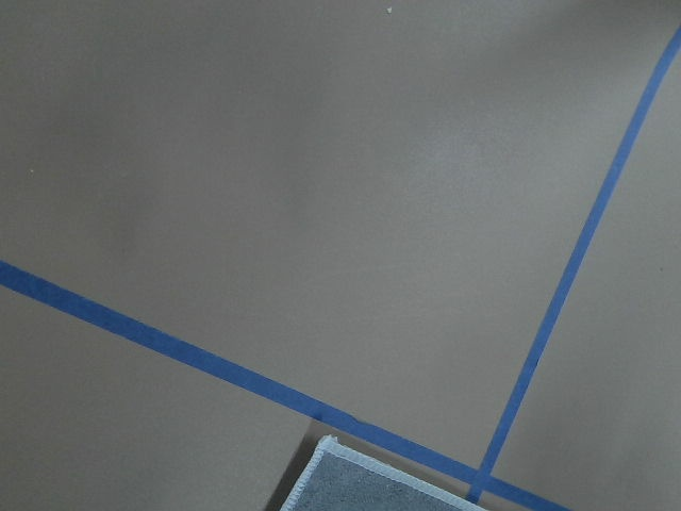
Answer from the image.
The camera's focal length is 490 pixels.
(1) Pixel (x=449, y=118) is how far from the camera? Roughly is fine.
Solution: Close to 29 cm.
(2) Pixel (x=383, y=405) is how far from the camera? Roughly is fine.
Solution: Close to 29 cm.
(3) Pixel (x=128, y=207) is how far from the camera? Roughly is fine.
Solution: Close to 24 cm.
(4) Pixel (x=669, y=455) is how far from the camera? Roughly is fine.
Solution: Close to 37 cm.
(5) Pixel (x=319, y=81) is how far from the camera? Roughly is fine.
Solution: Close to 27 cm.
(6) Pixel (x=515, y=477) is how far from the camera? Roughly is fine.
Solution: Close to 32 cm.
